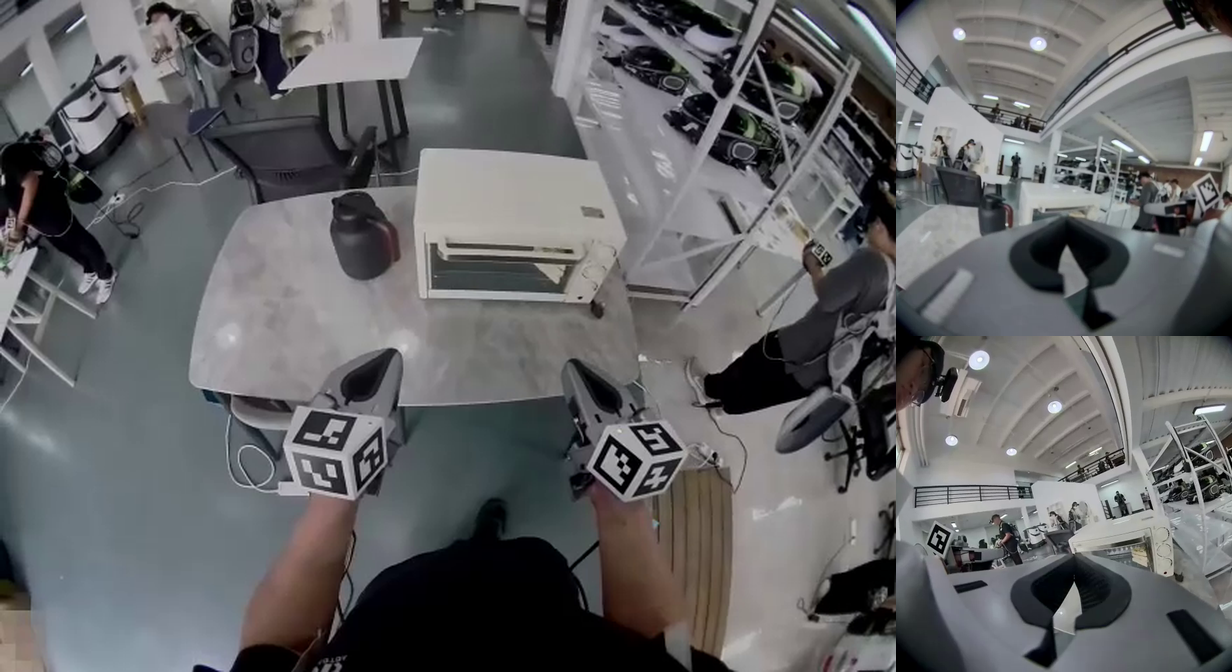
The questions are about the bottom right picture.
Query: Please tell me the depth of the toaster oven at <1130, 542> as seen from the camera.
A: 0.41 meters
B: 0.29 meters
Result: B
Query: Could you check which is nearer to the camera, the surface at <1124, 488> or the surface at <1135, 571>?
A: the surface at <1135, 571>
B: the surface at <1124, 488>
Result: A
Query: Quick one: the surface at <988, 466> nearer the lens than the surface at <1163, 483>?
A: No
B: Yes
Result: A
